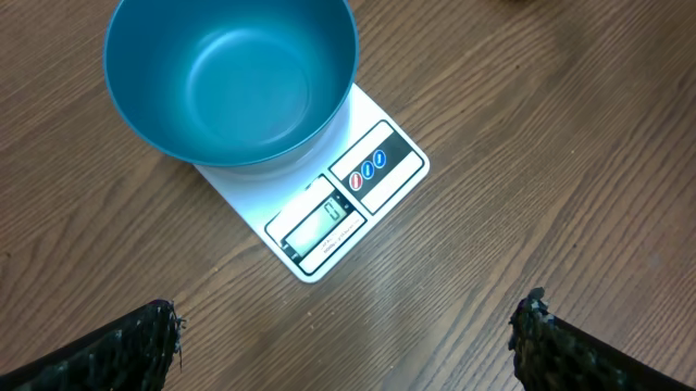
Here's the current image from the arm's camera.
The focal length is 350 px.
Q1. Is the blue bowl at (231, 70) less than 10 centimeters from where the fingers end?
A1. No

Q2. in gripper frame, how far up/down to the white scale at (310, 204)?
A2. Down by 6.4 centimeters

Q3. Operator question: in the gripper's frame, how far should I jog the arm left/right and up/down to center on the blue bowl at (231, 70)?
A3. Left by 9.9 centimeters; up by 3.7 centimeters

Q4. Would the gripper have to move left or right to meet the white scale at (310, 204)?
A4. Left

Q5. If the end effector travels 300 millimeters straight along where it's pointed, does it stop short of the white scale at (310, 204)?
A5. No

